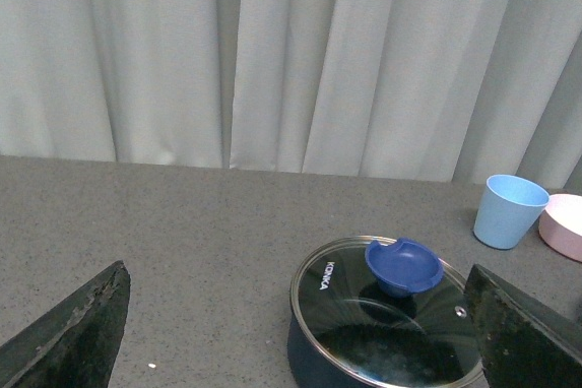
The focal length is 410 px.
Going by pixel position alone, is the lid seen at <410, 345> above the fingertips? No.
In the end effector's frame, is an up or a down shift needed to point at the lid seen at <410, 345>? It's down.
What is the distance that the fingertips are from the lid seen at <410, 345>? 257 mm, roughly.
